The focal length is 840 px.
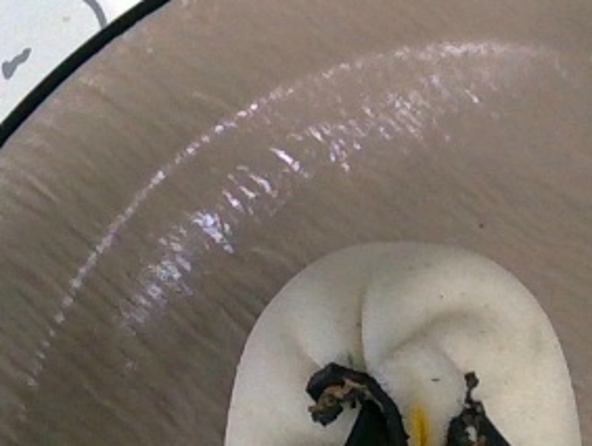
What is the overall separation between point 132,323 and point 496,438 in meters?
0.100

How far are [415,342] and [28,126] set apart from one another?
0.103 m

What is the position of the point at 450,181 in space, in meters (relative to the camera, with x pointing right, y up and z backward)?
(0.031, 0.008, -0.165)

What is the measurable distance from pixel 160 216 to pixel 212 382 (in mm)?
35

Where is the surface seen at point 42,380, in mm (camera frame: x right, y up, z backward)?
(-48, -30, -161)

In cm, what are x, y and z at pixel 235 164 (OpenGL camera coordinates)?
(-1.2, 1.2, -17.3)

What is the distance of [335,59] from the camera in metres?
0.169

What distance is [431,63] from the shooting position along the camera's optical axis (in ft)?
0.548

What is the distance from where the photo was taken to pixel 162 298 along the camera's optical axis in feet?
0.556

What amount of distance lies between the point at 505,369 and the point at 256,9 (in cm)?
9.8

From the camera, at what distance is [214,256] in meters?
0.171

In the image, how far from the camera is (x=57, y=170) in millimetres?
167

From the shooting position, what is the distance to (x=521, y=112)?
0.162 metres

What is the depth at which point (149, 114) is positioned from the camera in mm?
170

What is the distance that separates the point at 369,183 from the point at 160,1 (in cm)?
5.5

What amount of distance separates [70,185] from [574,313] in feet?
0.328

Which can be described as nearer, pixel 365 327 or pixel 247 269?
pixel 365 327

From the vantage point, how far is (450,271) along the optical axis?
0.333ft

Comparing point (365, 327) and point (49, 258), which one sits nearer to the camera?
point (365, 327)

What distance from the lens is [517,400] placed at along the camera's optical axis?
0.318 ft
